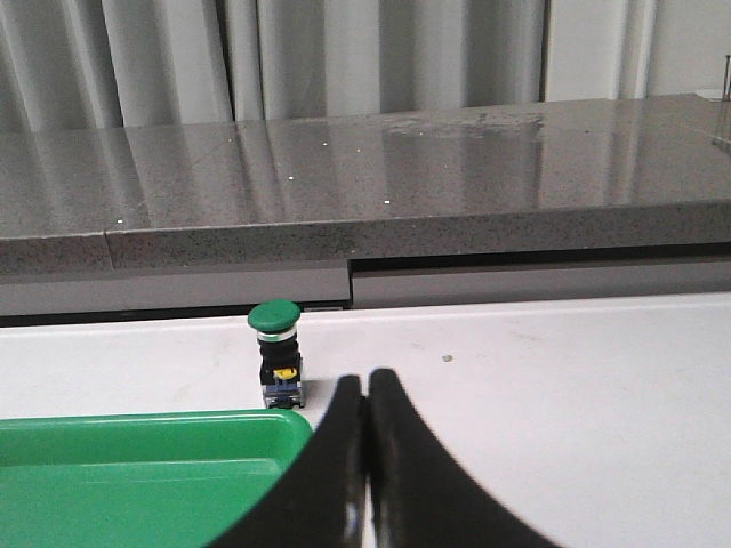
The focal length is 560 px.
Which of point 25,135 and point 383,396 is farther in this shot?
point 25,135

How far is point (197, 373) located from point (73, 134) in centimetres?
78.4

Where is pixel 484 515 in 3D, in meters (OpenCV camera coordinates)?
(0.014, 0.030, 0.066)

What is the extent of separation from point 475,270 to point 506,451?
0.692ft

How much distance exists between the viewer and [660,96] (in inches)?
41.11

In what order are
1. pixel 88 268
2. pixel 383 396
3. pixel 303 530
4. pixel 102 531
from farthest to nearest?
pixel 88 268, pixel 102 531, pixel 383 396, pixel 303 530

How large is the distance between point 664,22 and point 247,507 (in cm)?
106.8

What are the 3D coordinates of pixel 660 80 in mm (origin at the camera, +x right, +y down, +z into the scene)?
(553, -334, 1050)

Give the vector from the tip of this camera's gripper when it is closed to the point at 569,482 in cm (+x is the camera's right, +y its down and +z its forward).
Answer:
(12.4, 10.4, 23.1)

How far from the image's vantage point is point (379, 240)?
524 millimetres

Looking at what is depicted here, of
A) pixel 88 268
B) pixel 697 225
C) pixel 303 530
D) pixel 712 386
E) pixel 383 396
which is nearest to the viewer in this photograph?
pixel 303 530

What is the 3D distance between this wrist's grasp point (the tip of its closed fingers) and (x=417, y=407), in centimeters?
31.7

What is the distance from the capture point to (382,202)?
56.3cm

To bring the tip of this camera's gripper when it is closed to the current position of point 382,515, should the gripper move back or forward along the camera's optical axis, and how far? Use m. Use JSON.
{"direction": "back", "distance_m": 0.035}

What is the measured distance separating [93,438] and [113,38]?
2.883 ft

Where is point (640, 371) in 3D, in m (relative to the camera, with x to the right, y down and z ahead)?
(0.218, 0.087, 0.445)

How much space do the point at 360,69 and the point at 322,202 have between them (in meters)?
0.574

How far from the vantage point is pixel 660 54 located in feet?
3.385

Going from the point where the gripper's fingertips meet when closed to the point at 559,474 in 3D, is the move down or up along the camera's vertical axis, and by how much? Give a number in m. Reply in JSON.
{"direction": "down", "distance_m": 0.101}

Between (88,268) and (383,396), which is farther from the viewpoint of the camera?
(88,268)

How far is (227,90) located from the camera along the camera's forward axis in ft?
3.541

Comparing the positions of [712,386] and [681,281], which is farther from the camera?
[681,281]

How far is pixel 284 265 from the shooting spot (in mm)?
544

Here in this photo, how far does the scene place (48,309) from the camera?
1.881 ft

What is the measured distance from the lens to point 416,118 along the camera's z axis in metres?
1.012

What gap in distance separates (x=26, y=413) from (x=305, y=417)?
0.726 ft

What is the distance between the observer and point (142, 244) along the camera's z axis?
1.742 feet
